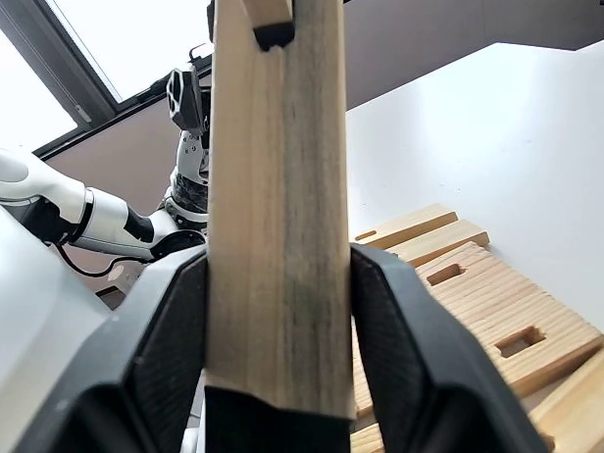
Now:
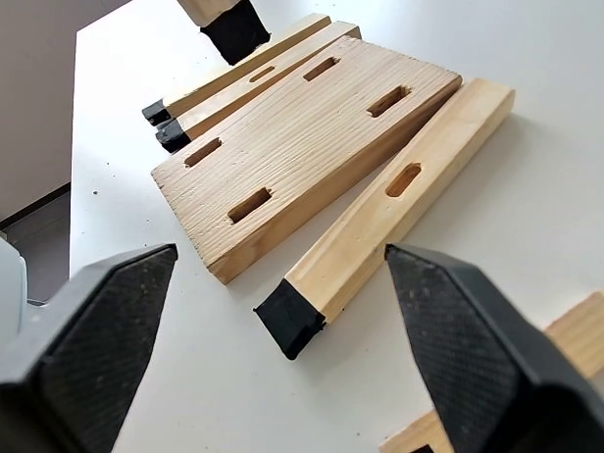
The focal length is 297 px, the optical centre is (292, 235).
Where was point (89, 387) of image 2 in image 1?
on the gripper
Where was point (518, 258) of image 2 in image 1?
out of view
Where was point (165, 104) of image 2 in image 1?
hidden
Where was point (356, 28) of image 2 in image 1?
[483, 234]
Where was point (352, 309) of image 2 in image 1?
out of view
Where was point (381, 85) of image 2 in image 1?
[511, 319]
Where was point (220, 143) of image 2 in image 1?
hidden
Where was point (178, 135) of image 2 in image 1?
hidden
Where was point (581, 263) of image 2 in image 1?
out of view
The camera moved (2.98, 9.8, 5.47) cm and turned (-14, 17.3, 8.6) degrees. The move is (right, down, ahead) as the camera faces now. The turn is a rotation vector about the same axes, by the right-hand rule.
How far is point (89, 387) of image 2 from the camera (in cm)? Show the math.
Match in image 1: it moves with the camera, so can't triangulate
Depth by eye ≈ 6.1 cm
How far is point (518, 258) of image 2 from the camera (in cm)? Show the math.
Match in image 1: out of view, so can't triangulate
Depth by eye ≈ 16.5 cm
